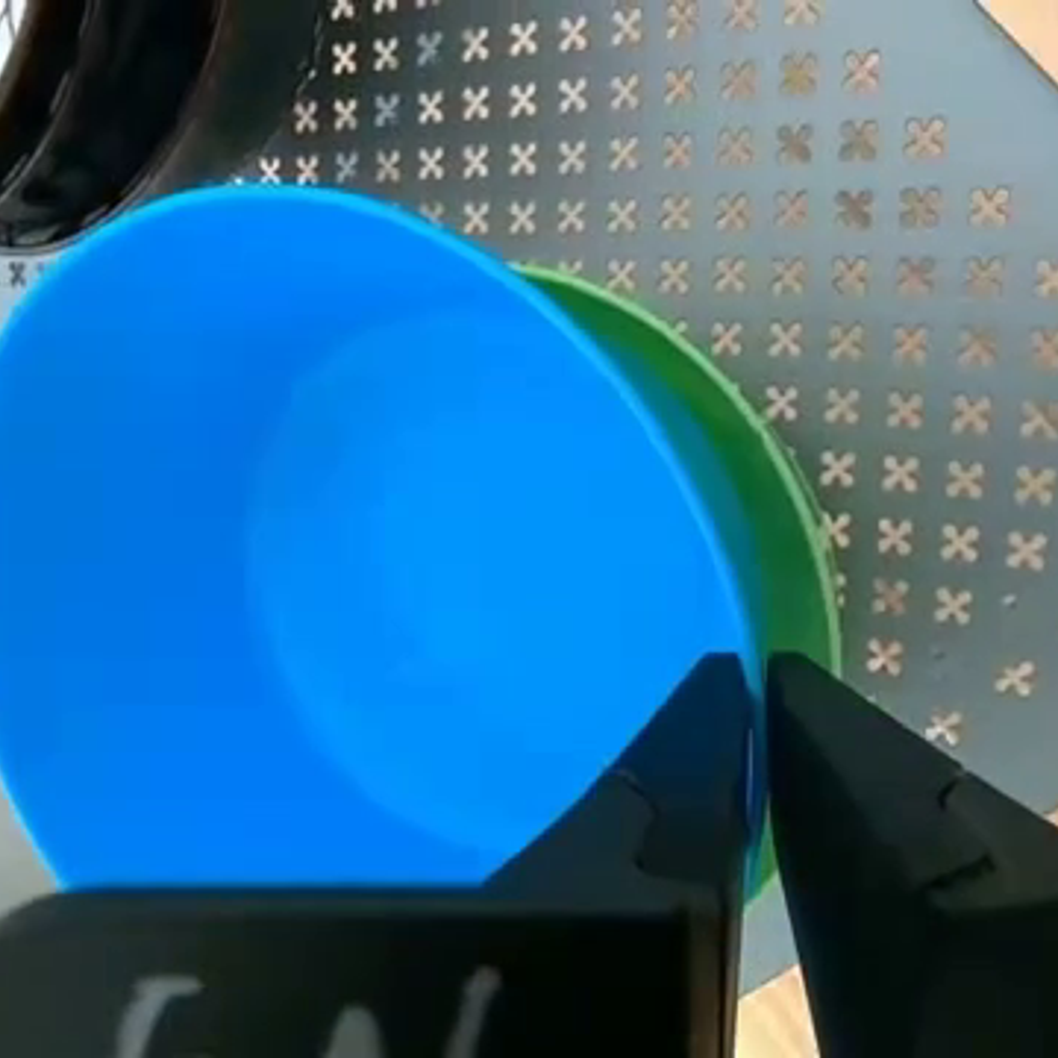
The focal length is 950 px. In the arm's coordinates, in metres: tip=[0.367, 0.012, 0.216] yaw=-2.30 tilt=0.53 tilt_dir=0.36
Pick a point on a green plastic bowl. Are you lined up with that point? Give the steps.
Green plastic bowl: pixel (792, 574)
Where the gripper would land: (914, 605)
Error right in the picture ≈ -0.008 m
Error up in the picture ≈ 0.010 m
Picture right, in the arm's axes = (cos(yaw), sin(yaw)) = (cos(-2.30), sin(-2.30)) = (-0.666, -0.746)
Picture up, in the arm's axes = (-sin(yaw), cos(yaw)) = (0.746, -0.666)
Move = error right * picture right + error up * picture up = -0.008 * (-0.666, -0.746) + 0.010 * (0.746, -0.666) = (0.013, -0.001) m
Goal = tip + move = (0.367, 0.012) + (0.013, -0.001) = (0.380, 0.011) m
Length of the move = sqrt(0.013^2 + (-0.001)^2) = 0.013 m
Lined up (within 0.02 m)? 0.013 < 0.02, so yes
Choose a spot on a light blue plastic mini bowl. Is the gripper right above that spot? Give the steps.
Light blue plastic mini bowl: pixel (330, 545)
Where the gripper would land: (914, 605)
Error right in the picture ≈ -0.088 m
Error up in the picture ≈ 0.011 m
Picture right, in the arm's axes = (cos(yaw), sin(yaw)) = (cos(-2.30), sin(-2.30)) = (-0.666, -0.746)
Picture up, in the arm's axes = (-sin(yaw), cos(yaw)) = (0.746, -0.666)
Move = error right * picture right + error up * picture up = -0.088 * (-0.666, -0.746) + 0.011 * (0.746, -0.666) = (0.067, 0.058) m
Goal = tip + move = (0.367, 0.012) + (0.067, 0.058) = (0.434, 0.070) m
Length of the move = sqrt(0.067^2 + 0.058^2) = 0.089 m
Lined up (within 0.02 m)? 0.089 >= 0.02, so no
